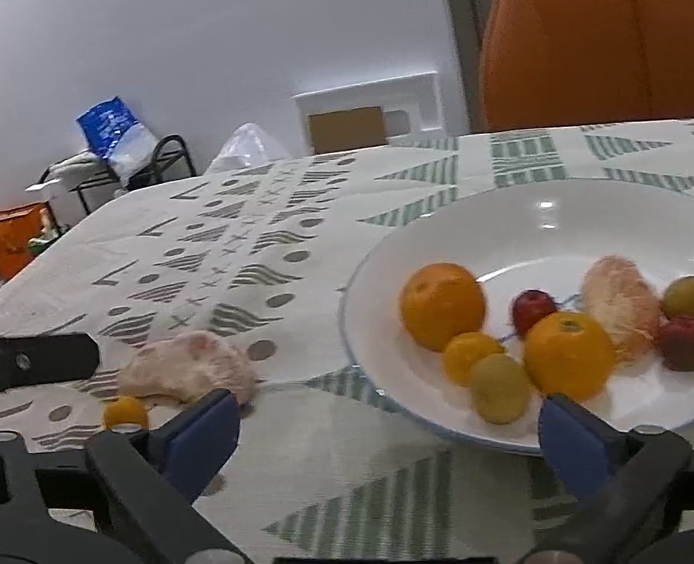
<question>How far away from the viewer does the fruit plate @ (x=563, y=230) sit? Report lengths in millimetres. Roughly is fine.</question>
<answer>312 mm, roughly.</answer>
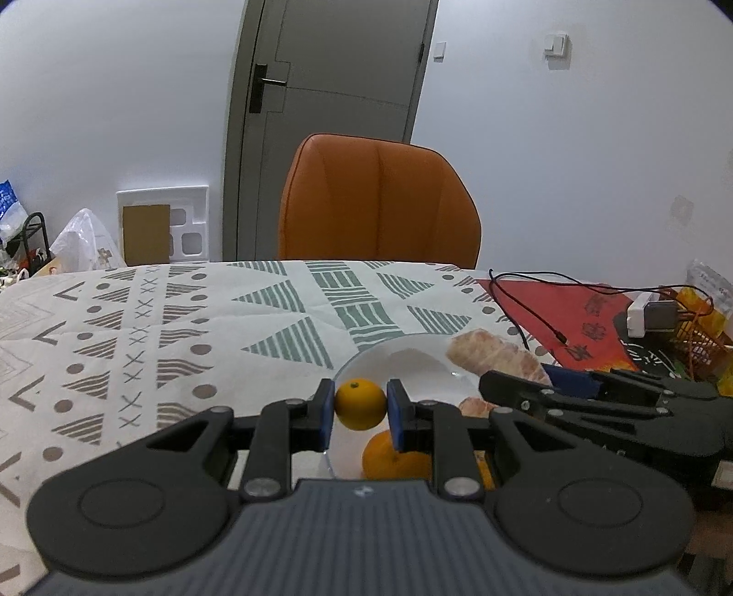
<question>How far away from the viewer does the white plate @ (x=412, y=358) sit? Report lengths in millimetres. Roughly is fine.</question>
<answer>270 mm, roughly.</answer>
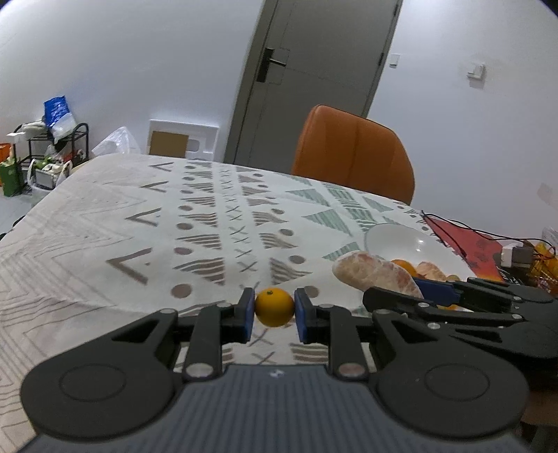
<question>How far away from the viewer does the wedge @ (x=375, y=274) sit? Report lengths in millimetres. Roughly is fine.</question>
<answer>172 mm, roughly.</answer>
